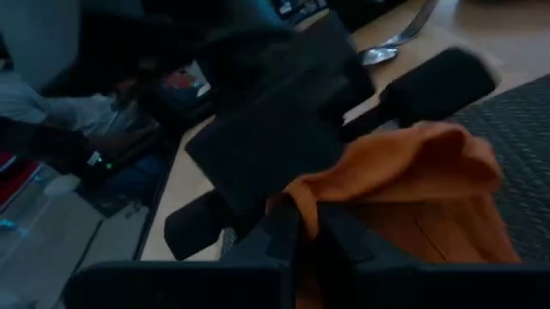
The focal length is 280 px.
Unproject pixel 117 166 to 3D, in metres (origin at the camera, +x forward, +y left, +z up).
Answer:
(0.512, 0.293, -0.021)

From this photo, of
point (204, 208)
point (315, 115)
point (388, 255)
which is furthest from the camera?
point (204, 208)

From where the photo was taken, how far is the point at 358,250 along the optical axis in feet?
0.20

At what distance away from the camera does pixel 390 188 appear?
0.10 meters

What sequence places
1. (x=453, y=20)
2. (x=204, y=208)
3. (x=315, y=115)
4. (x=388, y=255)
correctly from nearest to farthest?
(x=388, y=255) → (x=315, y=115) → (x=204, y=208) → (x=453, y=20)

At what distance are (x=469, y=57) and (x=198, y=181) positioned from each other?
34.2 cm

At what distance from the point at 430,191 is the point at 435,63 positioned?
2.36 inches

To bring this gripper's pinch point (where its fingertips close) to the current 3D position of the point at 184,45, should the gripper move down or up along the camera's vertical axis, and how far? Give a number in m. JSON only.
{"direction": "up", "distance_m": 0.069}

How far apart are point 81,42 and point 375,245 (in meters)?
0.11

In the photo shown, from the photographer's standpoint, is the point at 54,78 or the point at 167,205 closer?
the point at 54,78

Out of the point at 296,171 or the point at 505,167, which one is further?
the point at 505,167

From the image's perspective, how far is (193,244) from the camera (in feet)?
0.52

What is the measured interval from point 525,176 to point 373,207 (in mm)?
133

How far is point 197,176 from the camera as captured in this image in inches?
15.97

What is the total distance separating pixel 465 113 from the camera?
225 mm

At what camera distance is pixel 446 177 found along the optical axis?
11.1 centimetres

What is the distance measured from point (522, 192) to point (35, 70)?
25.0cm

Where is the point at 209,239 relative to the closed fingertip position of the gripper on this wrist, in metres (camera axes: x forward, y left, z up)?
(0.047, 0.048, -0.029)

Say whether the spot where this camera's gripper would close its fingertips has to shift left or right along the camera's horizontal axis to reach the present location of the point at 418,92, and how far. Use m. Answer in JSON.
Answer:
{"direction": "right", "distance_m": 0.054}

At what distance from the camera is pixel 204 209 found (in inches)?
6.21

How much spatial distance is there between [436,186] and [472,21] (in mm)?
292

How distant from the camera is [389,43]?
1.200 feet

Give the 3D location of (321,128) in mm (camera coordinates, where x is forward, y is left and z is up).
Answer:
(99, -16, 10)

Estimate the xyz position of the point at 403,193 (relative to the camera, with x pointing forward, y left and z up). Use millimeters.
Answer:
(107, -49, -15)

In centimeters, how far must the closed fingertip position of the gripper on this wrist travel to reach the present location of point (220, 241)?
19.6

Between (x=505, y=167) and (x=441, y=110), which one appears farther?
(x=505, y=167)

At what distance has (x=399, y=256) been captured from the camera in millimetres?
60
